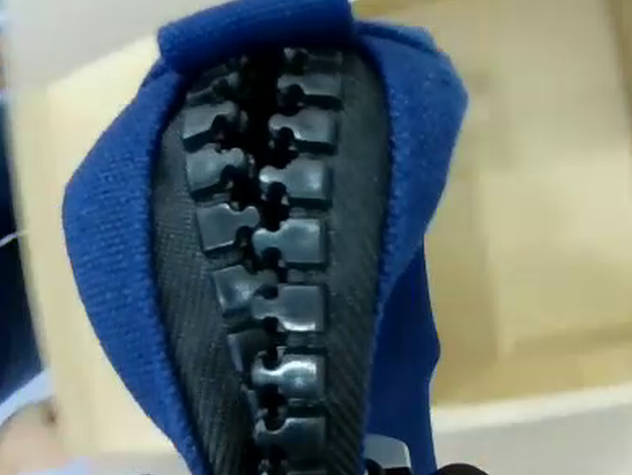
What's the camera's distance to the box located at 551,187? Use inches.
About 14 in.
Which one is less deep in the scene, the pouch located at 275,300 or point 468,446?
The nearer one is the pouch located at 275,300.
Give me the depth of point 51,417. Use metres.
Looks like 0.55 m.
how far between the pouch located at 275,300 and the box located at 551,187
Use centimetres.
Roughly 32 cm.
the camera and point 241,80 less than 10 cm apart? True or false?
True.
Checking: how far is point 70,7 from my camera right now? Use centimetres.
Roughly 43 cm.
